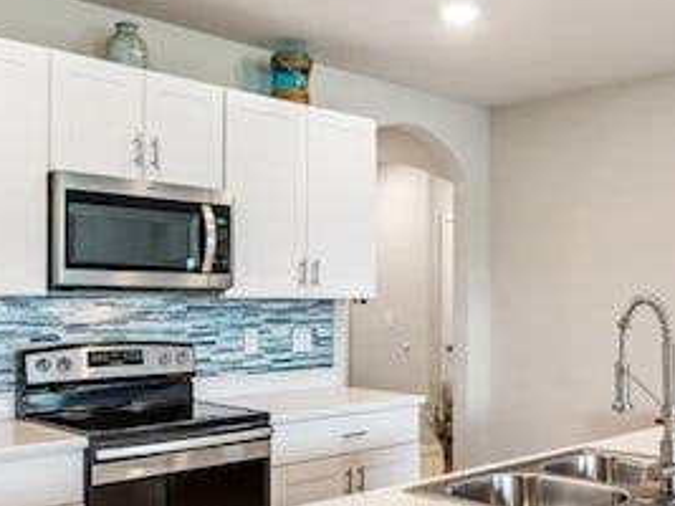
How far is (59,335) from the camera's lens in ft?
10.8

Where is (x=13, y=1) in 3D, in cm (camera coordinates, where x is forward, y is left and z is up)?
(328, 119, 93)

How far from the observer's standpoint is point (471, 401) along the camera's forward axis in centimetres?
504

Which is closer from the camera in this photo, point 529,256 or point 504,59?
point 504,59

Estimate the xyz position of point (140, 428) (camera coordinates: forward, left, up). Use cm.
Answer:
(285, 66, -59)

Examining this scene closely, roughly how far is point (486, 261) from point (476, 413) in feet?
3.07

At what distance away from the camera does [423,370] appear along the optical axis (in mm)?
6911

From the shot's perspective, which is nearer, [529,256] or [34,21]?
[34,21]

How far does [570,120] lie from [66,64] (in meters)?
2.86

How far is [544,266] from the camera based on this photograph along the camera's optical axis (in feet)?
16.0

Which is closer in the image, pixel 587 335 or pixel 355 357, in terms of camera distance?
pixel 587 335

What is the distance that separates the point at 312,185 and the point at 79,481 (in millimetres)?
1663

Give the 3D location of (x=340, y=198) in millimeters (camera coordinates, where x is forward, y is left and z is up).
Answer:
(3927, -20, 246)

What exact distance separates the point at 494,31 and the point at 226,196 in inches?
54.5

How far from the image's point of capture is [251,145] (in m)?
3.60

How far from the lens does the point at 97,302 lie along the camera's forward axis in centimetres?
342

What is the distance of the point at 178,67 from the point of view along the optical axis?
12.2 feet

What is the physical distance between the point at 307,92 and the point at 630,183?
186 centimetres

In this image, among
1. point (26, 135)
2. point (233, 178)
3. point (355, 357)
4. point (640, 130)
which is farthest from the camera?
point (355, 357)

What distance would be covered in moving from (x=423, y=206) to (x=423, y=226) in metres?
0.17

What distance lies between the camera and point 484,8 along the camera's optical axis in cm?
345

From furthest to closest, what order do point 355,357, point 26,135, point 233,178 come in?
point 355,357
point 233,178
point 26,135

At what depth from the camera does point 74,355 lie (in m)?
3.25
